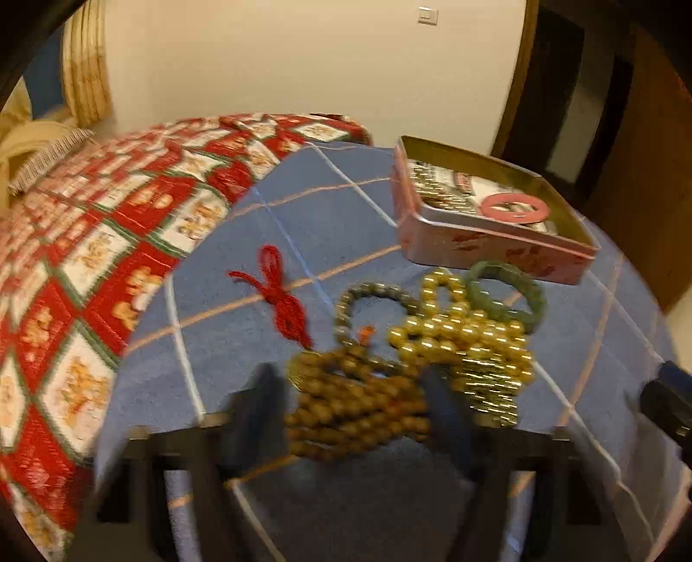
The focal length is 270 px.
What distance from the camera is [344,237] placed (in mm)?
199

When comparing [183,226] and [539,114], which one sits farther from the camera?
[539,114]

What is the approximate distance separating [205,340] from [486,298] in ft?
0.566

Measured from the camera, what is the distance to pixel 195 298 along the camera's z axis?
0.474 ft

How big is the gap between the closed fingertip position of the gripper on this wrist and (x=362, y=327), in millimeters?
30

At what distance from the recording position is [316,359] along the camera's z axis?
0.130 meters

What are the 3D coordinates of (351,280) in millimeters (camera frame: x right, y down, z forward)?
(2, -11, 174)

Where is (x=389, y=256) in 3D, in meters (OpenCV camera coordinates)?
(0.030, -0.030, 0.193)

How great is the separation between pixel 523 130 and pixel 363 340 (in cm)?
311.5

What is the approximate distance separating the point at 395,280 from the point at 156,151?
0.511 meters

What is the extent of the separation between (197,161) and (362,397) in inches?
13.51

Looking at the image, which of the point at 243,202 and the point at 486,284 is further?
the point at 243,202

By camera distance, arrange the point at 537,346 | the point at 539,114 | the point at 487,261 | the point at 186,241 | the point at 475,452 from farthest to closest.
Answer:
the point at 539,114 > the point at 186,241 > the point at 487,261 > the point at 537,346 > the point at 475,452

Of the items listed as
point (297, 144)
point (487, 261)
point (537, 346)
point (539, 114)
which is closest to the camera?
point (537, 346)

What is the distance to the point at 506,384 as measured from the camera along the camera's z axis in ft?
0.411

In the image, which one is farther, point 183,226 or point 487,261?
point 183,226

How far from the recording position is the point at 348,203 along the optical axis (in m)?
0.227

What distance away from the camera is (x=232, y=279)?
0.159 metres

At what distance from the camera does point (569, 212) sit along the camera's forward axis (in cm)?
20.6

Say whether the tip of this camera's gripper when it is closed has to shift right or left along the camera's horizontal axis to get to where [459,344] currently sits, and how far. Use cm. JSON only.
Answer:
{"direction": "right", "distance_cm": 6.0}

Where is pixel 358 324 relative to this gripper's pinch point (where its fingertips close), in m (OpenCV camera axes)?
(0.006, -0.019, 0.024)

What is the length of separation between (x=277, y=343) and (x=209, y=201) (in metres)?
0.184

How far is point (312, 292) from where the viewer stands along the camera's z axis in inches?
6.46

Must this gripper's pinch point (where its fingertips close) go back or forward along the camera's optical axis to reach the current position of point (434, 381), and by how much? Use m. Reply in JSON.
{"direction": "back", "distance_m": 0.032}

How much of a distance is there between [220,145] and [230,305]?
0.300 m

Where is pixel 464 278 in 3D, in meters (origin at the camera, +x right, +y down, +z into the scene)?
(0.081, -0.013, 0.174)

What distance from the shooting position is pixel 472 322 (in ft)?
0.463
